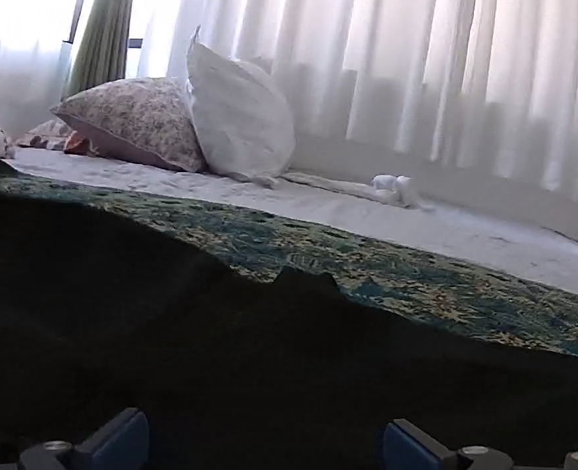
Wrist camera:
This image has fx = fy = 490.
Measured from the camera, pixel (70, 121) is 4 feet away.
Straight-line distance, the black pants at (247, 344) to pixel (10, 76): 5 feet.
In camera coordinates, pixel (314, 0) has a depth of 5 feet.
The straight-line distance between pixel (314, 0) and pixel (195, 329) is 6 feet.
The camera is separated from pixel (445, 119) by 5 feet.
